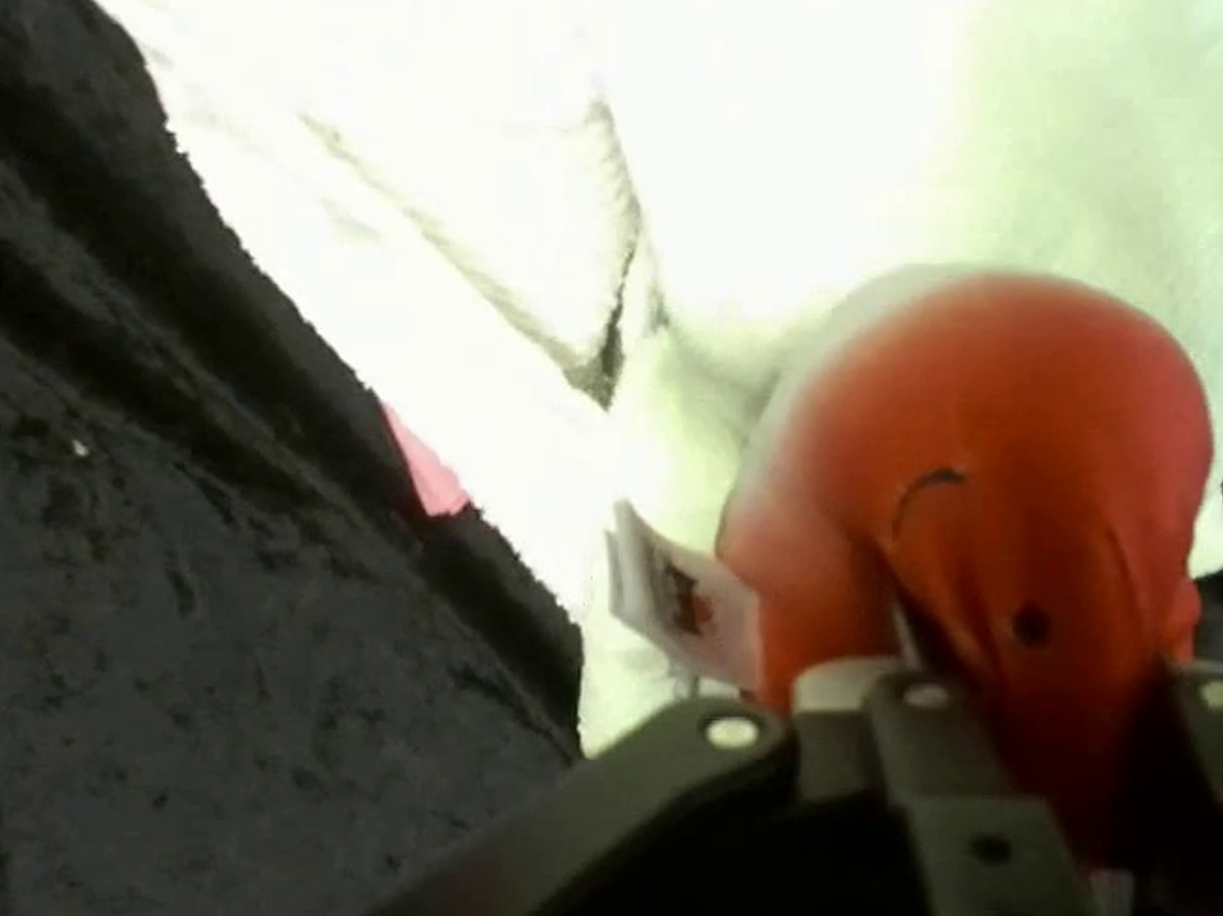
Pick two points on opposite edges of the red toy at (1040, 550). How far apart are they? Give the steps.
Actual span ≈ 4.9 cm
Endpoints: (778, 424), (1193, 624)
Apparent span = √((1193 − 778)² + (624 − 424)²) = 461 px
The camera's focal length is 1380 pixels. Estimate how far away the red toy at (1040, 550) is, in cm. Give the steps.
Depth = focal length × actual span / apparent span = 1380 × 4.9 / 461 = 14.7 cm
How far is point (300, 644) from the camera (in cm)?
35.5
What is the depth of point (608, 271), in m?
0.269
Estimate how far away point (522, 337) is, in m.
0.277
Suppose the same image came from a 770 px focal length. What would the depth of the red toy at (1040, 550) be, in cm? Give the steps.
Depth = focal length × actual span / apparent span = 770 × 4.9 / 461 = 8.2 cm
